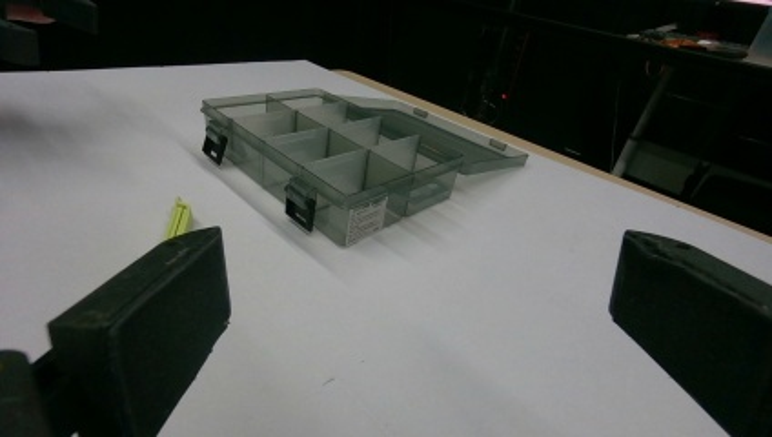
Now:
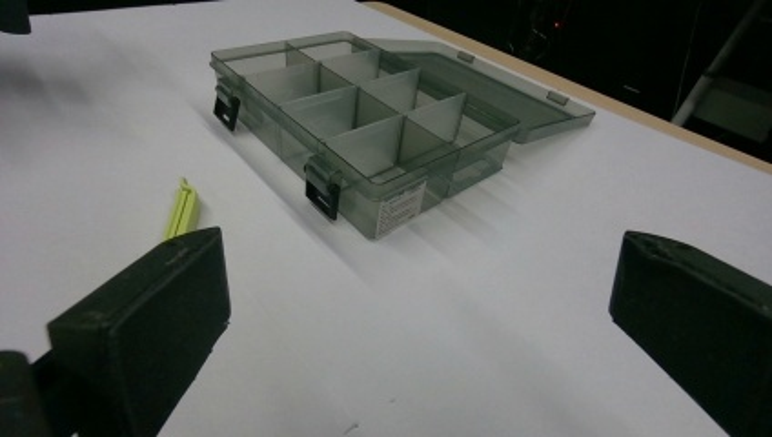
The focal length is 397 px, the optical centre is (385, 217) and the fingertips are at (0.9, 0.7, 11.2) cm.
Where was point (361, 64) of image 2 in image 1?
[331, 113]
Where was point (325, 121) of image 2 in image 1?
[300, 155]
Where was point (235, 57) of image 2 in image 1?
[224, 105]
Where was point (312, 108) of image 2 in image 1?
[290, 144]
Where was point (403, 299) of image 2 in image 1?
[371, 291]
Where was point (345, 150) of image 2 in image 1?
[320, 173]
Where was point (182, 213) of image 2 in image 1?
[178, 225]
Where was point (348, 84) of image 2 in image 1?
[321, 126]
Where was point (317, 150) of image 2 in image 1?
[297, 173]
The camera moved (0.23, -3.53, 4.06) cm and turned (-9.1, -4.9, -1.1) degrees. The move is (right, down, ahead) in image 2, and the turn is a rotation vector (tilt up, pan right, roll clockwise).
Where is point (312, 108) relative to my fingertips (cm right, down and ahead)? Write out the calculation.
Same point in image 1: (290, 144)
Lens distortion: small
Without the rotation = (290, 144) rotated by (9.1, 4.9, 1.1) degrees = (324, 77)
Shift in y = 77 − 108 = -31 px
Pixels from centre = 77 − 217 = -140 px
Depth = (focal length × move down − pixels from centre × move ahead) / shift = (397 × (-3.53) − (-140) × 4.06) / (-31) = (-1401.41 − (-568.4)) / (-31) = -833.01 / (-31) = 26.9 cm
Right of the camera = (x − centre x) × depth / focal length = (312 − 385) × 26.9 / 397 = -4.9 cm
Down from the camera = (y − centre y) × depth / focal length = (108 − 217) × 26.9 / 397 = -7.4 cm
Offset = (right, down, depth) − fingertips = (-4.9, -7.4, 26.9) − (0.9, 0.7, 11.2) = (-5.8, -8.1, 15.7) cm
Between the fingers? no
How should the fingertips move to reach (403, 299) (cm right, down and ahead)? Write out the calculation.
Same point in image 1: (371, 291)
Lens distortion: small
Without the rotation = (371, 291) rotated by (9.1, 4.9, 1.1) degrees = (404, 227)
Shift in y = 227 − 299 = -72 px
Pixels from centre = 227 − 217 = 10 px
Depth = (focal length × move down − pixels from centre × move ahead) / shift = (397 × (-3.53) − 10 × 4.06) / (-72) = (-1401.41 − 40.6) / (-72) = -1442.01 / (-72) = 20.0 cm
Right of the camera = (x − centre x) × depth / focal length = (403 − 385) × 20.0 / 397 = 0.9 cm
Down from the camera = (y − centre y) × depth / focal length = (299 − 217) × 20.0 / 397 = 4.1 cm
Offset = (right, down, depth) − fingertips = (0.9, 4.1, 20.0) − (0.9, 0.7, 11.2) = (0.0, 3.4, 8.8) cm
Between the fingers? no
